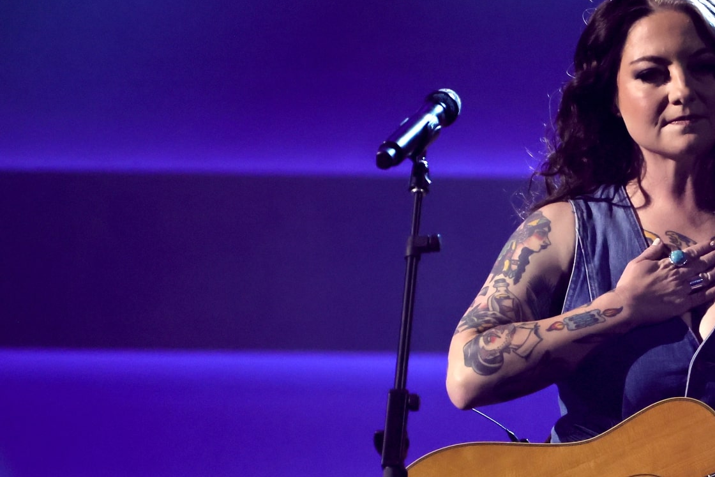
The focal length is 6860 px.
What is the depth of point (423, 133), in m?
8.77
